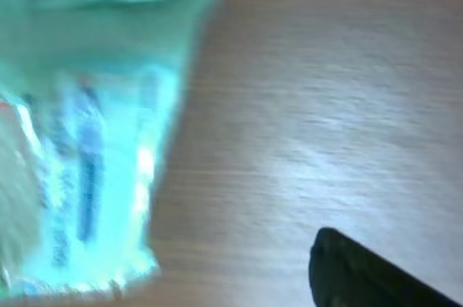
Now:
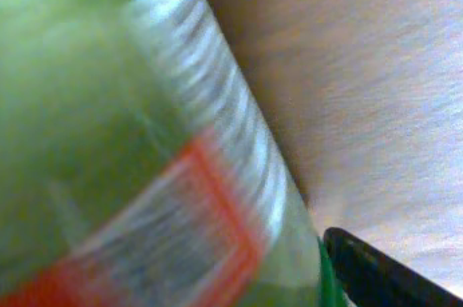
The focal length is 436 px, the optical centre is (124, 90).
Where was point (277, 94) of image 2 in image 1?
out of view
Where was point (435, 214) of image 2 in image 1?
out of view
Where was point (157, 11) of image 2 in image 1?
out of view
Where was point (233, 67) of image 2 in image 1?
out of view
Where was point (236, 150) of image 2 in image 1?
out of view
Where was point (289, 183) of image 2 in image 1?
out of view
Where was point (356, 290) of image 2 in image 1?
on the gripper
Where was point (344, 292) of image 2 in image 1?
on the gripper
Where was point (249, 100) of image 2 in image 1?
out of view
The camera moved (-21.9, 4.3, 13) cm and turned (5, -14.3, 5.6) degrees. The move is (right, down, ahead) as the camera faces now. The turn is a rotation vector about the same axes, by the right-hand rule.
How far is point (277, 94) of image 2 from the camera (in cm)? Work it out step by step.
Same point in image 1: out of view, so can't triangulate
Estimated depth ~ 9.3 cm
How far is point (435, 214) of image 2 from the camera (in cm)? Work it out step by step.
Same point in image 1: out of view, so can't triangulate
Estimated depth ~ 9.4 cm
